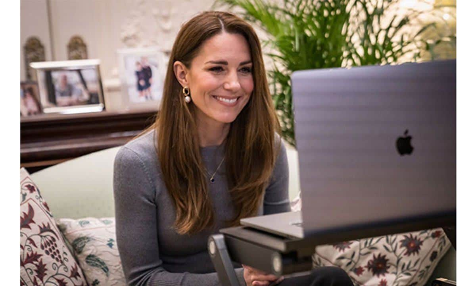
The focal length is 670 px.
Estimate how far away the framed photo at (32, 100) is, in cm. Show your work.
Edges: (28, 80), (32, 115)
Physical size: about 16.2 cm
Size in pixels = sqrt((32 - 28)^2 + (115 - 80)^2) = 35 px
Depth = focal length * physical size / size in pixels = 670 * 16.2 / 35 = 310.1 cm
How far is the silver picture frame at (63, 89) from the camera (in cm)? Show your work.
Edges: (29, 64), (104, 110)
Physical size: about 39.5 cm
Size in pixels = sqrt((104 - 29)^2 + (110 - 64)^2) = 88 px
Depth = focal length * physical size / size in pixels = 670 * 39.5 / 88 = 300.7 cm
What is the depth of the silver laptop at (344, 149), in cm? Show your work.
Edges: (241, 220), (455, 219)
Physical size: about 33.5 cm
Size in pixels = sqrt((455 - 241)^2 + (220 - 219)^2) = 214 px
Depth = focal length * physical size / size in pixels = 670 * 33.5 / 214 = 104.9 cm
